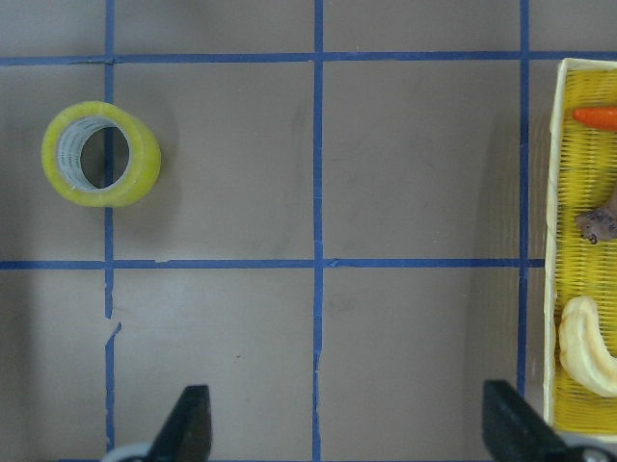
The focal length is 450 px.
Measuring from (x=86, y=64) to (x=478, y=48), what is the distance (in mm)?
450

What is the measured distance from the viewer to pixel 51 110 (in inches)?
20.16

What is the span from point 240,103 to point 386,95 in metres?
0.167

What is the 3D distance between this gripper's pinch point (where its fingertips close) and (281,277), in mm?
361

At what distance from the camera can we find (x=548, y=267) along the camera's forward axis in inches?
17.55

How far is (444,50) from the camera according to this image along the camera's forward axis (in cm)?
50.8

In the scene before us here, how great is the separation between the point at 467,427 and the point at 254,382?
254 millimetres

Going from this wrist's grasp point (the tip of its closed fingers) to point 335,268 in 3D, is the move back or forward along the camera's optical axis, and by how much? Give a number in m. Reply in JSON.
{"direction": "forward", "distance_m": 0.357}

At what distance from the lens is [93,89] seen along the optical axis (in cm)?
51.1

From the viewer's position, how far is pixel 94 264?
20.40 inches

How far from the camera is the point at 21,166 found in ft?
1.690

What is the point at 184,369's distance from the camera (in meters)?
0.522

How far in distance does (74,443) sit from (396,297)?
41.8cm

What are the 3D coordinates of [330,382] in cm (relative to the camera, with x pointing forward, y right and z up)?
(52.0, 1.9, -18.1)

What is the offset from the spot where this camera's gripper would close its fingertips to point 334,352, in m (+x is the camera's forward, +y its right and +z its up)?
(0.360, 0.012, -0.086)

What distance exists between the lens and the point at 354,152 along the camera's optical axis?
512 millimetres

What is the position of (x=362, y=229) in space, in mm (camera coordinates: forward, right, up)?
(515, 55, -2)

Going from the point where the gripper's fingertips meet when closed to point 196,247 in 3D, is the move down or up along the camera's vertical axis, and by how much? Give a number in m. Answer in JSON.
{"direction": "up", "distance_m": 0.037}

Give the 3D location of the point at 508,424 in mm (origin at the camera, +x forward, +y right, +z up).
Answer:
(127, 56, -56)

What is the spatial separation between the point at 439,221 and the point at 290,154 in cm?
18.8

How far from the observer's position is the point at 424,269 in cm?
51.6

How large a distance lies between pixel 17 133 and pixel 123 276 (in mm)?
206
